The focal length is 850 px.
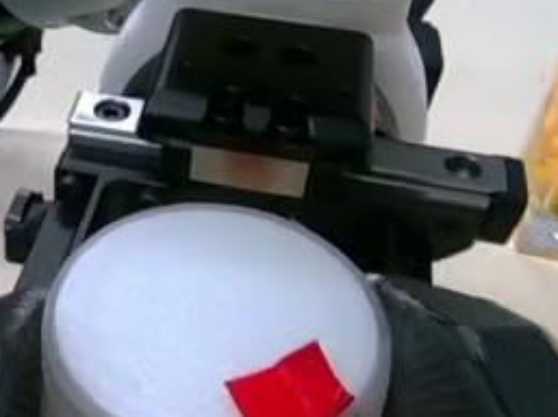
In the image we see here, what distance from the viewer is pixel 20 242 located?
14.4 cm

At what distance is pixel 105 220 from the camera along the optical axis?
0.440 feet

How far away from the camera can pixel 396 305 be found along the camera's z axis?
0.298 feet

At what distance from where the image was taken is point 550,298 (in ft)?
1.246

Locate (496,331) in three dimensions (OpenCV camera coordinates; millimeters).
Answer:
(19, 11, 78)

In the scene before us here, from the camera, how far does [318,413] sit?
0.081 m

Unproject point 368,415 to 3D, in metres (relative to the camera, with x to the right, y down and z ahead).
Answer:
(0.008, 0.020, 0.084)

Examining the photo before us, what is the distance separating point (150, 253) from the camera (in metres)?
0.094

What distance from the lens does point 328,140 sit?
131 mm

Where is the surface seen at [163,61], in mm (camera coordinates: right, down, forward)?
(-19, -24, 140)

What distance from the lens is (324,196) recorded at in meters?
0.135

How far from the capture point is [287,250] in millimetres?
100

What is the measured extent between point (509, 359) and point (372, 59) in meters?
0.079
